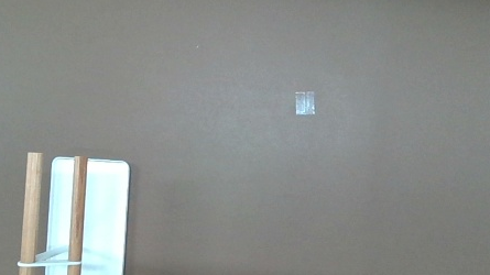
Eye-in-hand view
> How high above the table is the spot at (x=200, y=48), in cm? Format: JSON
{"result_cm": 0.0}
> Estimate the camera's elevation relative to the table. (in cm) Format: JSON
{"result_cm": 56.4}
